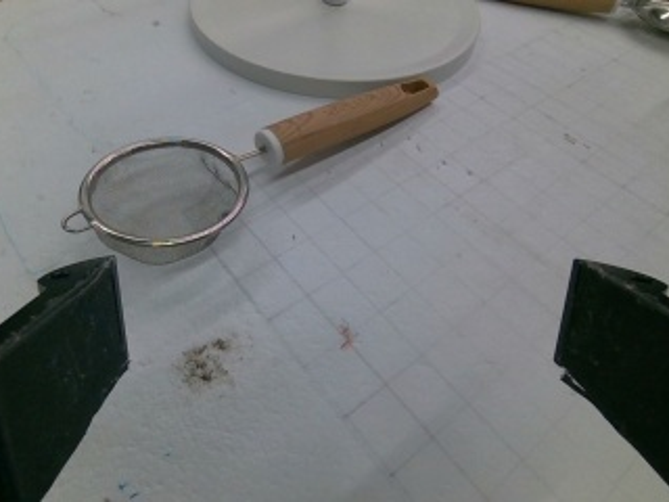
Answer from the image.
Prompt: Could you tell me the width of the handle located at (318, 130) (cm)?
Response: Around 1.9cm.

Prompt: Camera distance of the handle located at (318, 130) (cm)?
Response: Around 22.2cm.

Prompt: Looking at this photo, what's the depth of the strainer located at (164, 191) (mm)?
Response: Around 223mm.

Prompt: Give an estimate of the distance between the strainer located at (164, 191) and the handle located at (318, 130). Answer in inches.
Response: Around 3.2in.

